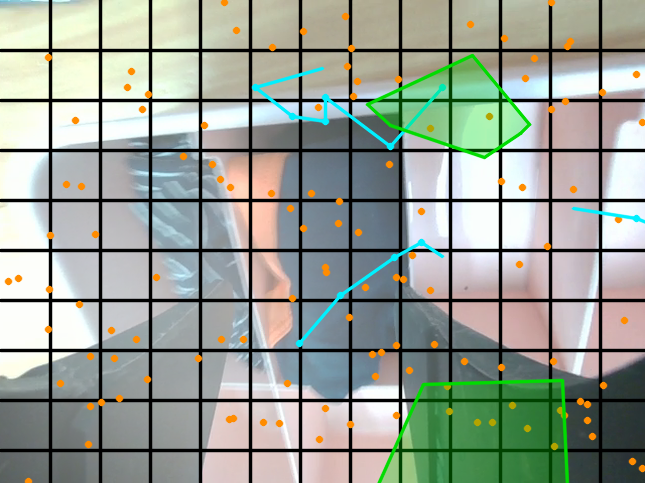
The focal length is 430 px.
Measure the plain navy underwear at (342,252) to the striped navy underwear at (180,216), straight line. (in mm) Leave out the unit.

62

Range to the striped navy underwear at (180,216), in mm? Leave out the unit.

162

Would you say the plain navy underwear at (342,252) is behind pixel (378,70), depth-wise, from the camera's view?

no

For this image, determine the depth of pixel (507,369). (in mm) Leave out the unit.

70

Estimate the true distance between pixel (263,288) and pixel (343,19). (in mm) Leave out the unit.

115

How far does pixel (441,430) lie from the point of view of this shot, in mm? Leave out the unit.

89

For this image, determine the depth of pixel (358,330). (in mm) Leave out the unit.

158

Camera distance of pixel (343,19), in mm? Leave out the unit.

178

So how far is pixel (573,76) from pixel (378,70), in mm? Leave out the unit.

103

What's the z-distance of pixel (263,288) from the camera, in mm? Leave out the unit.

166

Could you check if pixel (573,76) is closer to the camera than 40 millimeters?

no

